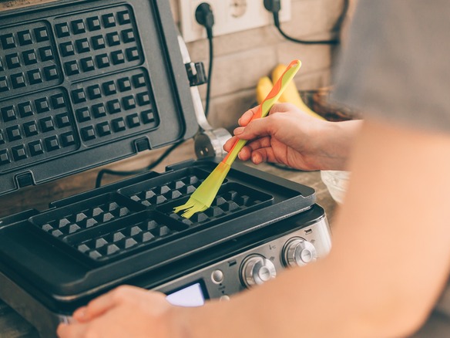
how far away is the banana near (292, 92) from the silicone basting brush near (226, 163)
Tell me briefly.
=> I get 34.3 cm.
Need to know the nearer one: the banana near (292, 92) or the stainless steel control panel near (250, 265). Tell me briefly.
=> Going with the stainless steel control panel.
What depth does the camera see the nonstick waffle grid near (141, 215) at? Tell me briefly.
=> Roughly 101.6 cm from the viewpoint.
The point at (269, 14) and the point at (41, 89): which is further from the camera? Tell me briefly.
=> The point at (269, 14) is the farther one.
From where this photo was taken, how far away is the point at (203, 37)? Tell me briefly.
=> 130.9 cm, roughly.
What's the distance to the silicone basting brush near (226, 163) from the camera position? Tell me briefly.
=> Roughly 107.1 cm.
